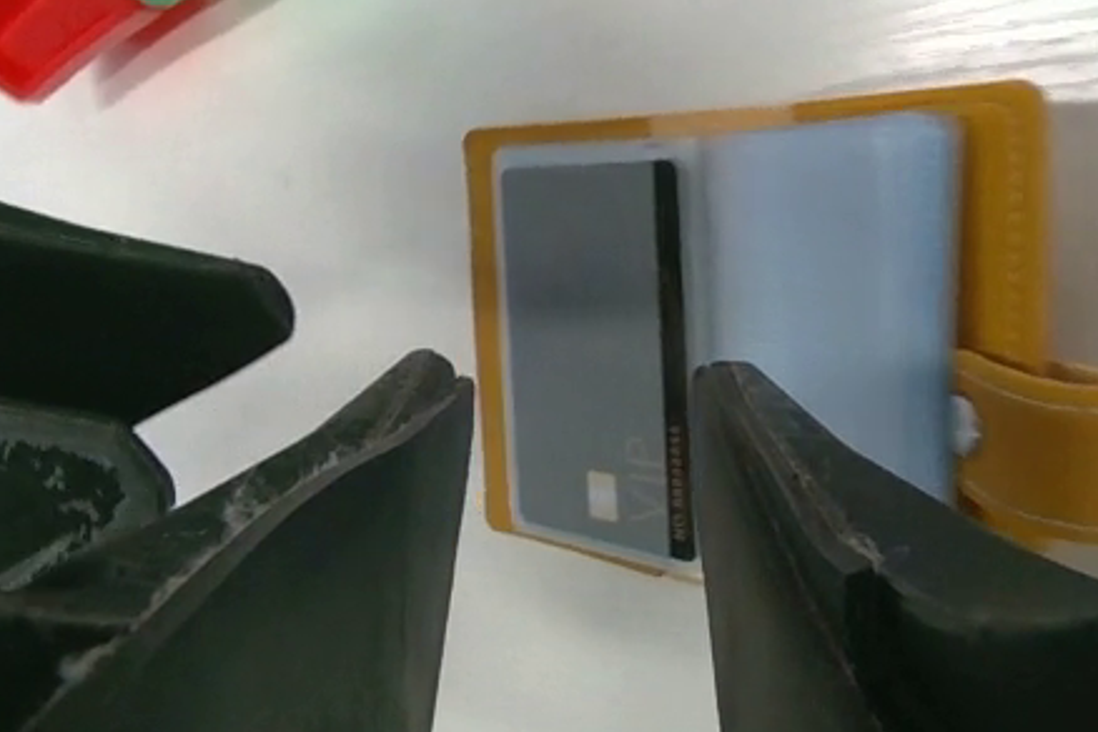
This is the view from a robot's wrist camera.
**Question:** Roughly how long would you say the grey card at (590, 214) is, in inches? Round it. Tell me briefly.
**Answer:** I'd guess 3 in.

